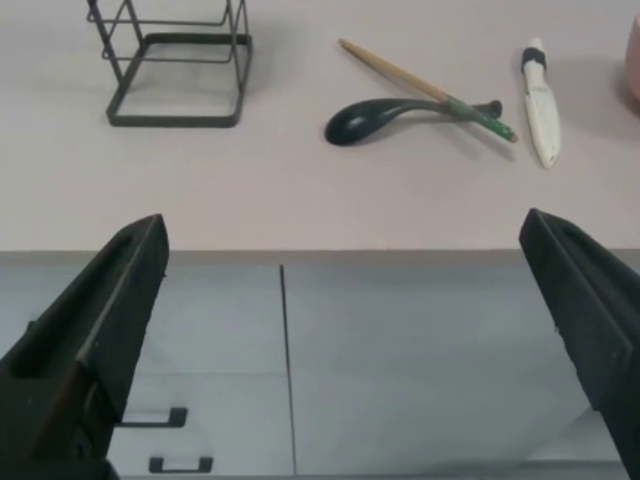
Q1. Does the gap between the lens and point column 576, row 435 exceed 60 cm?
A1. Yes.

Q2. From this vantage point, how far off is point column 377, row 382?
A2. 53.7 cm.

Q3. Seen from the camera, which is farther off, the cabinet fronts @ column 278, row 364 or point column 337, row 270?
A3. The cabinet fronts @ column 278, row 364.

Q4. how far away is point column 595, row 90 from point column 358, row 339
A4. 34.4 cm.

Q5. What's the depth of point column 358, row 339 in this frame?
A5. 45.3 cm.

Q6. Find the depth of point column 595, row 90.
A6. 49.0 cm.

